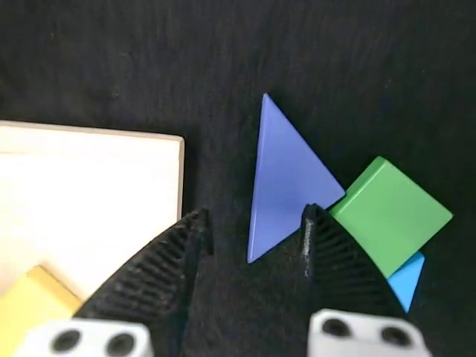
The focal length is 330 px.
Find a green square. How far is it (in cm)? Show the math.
Position in the image: (390, 212)
Opposite edges: (356, 179), (421, 247)
Size in pixels = √((421 − 356)² + (247 − 179)²) = 94 px
Actual size ≈ 3.6 cm
Depth = focal length × actual size / size in pixels = 330 × 3.6 / 94 = 12.6 cm
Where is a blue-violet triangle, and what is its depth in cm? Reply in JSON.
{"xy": [286, 179], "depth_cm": 12.4}
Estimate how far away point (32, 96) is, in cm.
12.8
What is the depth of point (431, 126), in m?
0.13
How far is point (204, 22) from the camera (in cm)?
11.8
